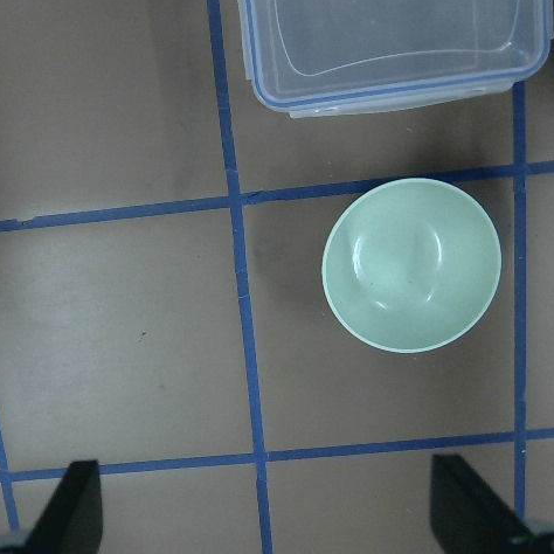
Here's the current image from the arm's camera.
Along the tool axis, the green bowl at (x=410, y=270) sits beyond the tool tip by 31 cm.
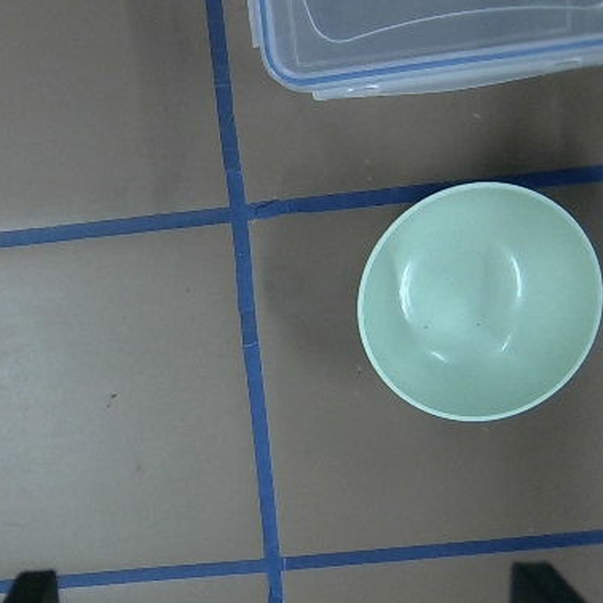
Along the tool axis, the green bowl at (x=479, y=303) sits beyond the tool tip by 31 cm.
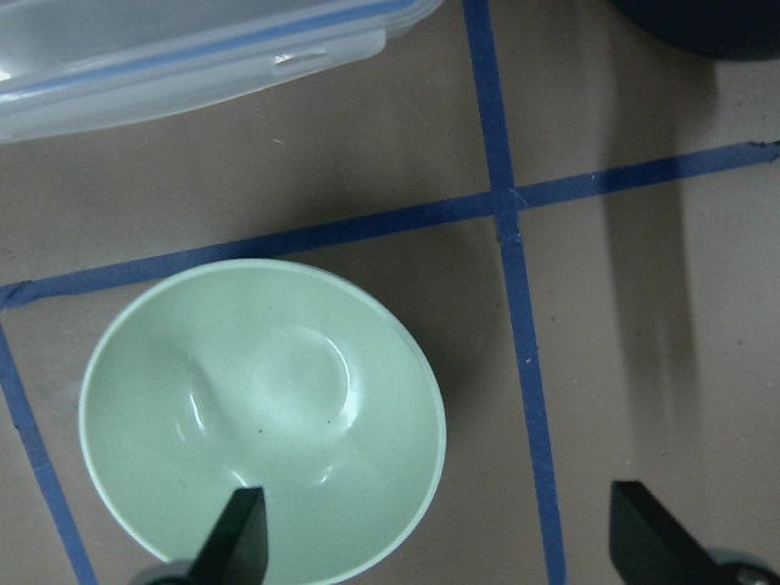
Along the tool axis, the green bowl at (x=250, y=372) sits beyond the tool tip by 10 cm.
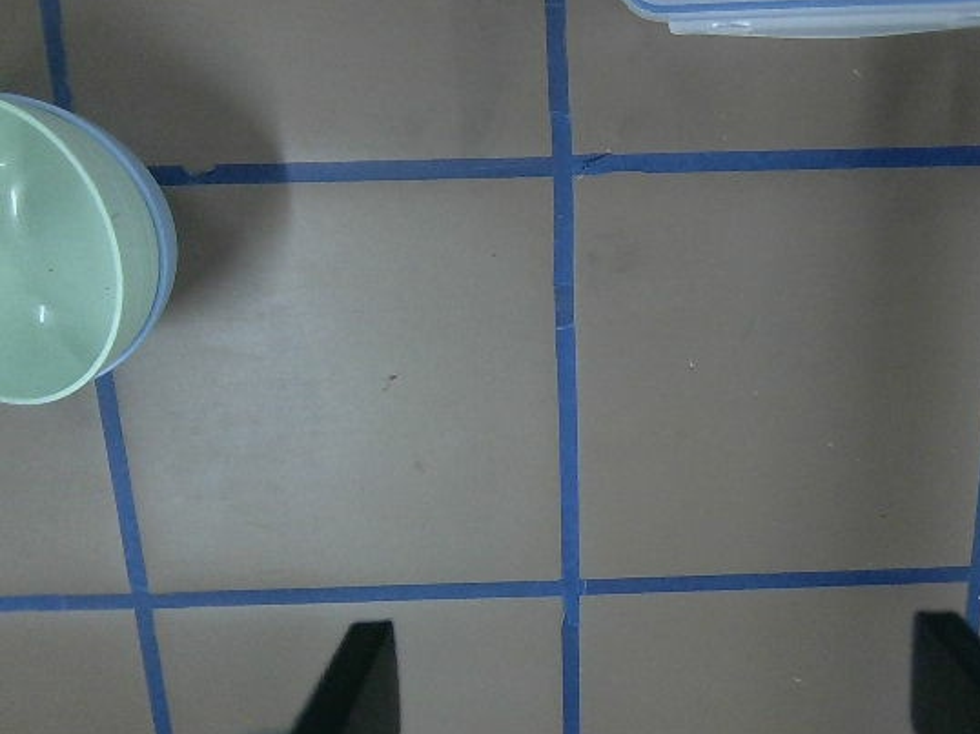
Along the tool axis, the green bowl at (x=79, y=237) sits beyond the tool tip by 27 cm.
